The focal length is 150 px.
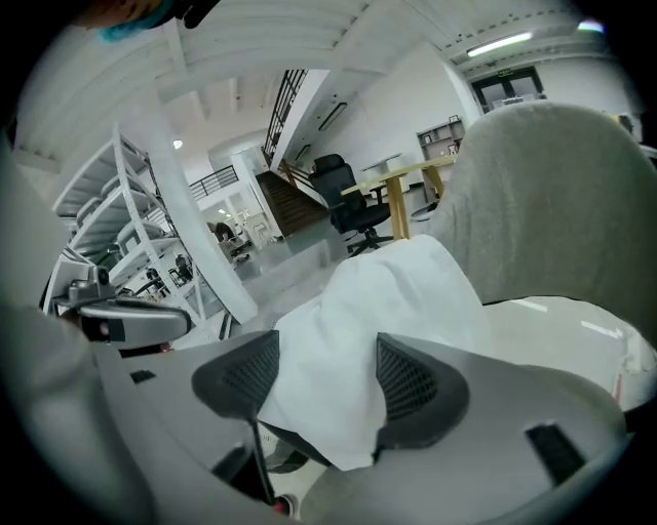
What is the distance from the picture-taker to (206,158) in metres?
5.154

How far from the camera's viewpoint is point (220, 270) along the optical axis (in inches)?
48.78

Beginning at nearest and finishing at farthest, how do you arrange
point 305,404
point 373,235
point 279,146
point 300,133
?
point 305,404 < point 373,235 < point 300,133 < point 279,146

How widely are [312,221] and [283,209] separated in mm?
1137

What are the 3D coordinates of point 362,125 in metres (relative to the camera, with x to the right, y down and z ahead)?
(0.814, -3.224, 2.945)

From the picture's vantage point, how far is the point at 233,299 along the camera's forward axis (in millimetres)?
1325

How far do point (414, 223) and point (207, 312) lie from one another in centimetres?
276.1

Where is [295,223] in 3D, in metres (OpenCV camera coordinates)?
(-0.841, -0.965, 3.797)

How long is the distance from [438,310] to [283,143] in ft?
18.092

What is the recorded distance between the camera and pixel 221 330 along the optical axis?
43.79 inches

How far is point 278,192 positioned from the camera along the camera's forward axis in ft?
16.605

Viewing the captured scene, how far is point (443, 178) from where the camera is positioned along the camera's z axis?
2.289 meters

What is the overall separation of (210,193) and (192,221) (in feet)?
21.337

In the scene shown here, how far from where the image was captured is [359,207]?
163.8 cm

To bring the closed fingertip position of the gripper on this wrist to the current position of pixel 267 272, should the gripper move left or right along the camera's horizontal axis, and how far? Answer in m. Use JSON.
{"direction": "left", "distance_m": 0.646}

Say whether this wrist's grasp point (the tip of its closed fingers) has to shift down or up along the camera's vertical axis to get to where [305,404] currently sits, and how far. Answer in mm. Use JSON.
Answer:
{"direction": "down", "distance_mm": 33}

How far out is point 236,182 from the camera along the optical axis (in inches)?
232.48

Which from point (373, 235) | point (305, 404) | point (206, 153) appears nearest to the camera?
point (305, 404)

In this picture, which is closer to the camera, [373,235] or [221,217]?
[373,235]

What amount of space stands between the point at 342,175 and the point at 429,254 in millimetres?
1695

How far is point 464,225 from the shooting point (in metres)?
0.140

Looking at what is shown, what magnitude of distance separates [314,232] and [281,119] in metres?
4.218

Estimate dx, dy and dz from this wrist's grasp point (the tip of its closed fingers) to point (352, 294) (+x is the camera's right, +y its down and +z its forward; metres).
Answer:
(0.025, -0.028, 0.009)

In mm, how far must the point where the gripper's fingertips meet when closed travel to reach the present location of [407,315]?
71

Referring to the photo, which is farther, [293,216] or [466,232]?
[293,216]

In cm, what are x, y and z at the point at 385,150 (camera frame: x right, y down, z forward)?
(126.8, -248.0, 291.6)
